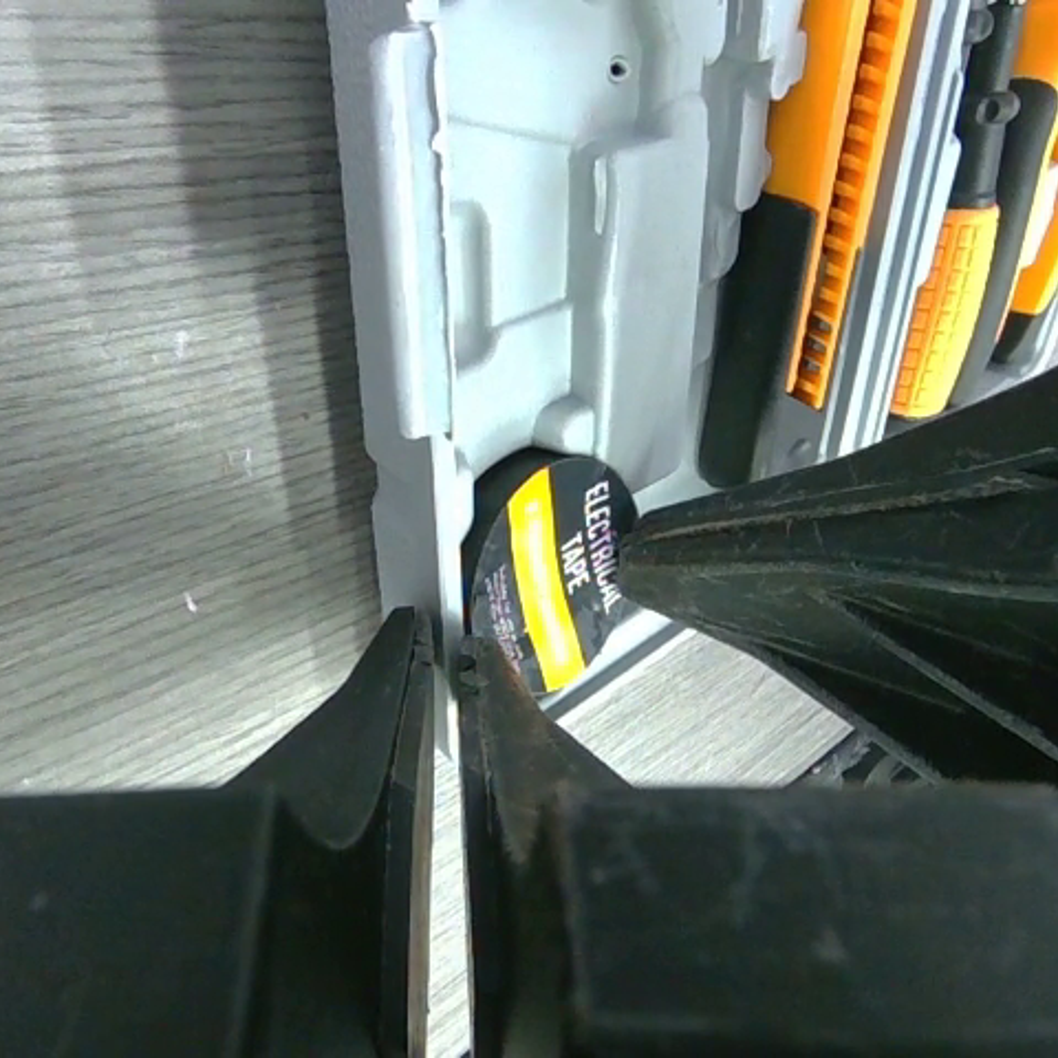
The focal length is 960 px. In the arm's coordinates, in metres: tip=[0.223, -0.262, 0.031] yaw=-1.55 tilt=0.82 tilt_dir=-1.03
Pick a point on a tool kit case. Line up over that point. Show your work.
Tool kit case: pixel (560, 166)
Spot straight below the gripper: (363, 594)
Error right in the picture ≈ 0.030 m
Error up in the picture ≈ 0.068 m
Picture right, in the arm's axes = (cos(yaw), sin(yaw)) = (cos(-1.55), sin(-1.55)) = (0.021, -1.000)
Picture up, in the arm's axes = (-sin(yaw), cos(yaw)) = (1.000, 0.021)
Move = error right · picture right + error up · picture up = 0.030 · (0.021, -1.000) + 0.068 · (1.000, 0.021) = (0.069, -0.029) m
Target = tip + move = (0.223, -0.262) + (0.069, -0.029) = (0.292, -0.291) m
Length of the move = √(0.069² + (-0.029)²) = 0.075 m
Already lined up (within 0.02 m)? 0.075 ≥ 0.02, so no
